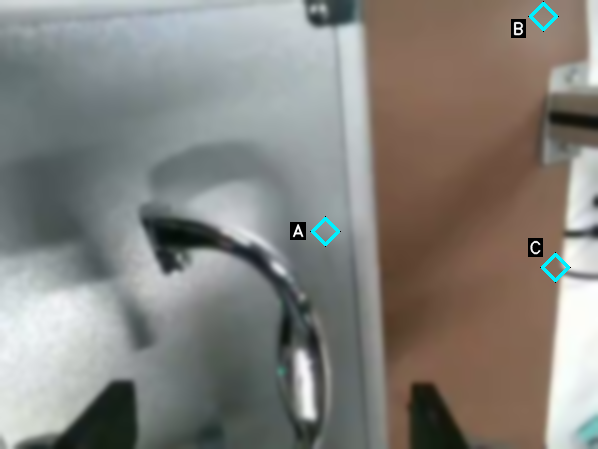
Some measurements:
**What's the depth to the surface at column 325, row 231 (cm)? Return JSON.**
{"answer_cm": 16.6}

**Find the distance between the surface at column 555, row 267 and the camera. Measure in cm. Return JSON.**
{"answer_cm": 44.4}

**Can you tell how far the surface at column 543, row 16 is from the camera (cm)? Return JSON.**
{"answer_cm": 35.4}

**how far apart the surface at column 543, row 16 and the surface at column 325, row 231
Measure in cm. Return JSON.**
{"answer_cm": 30.3}

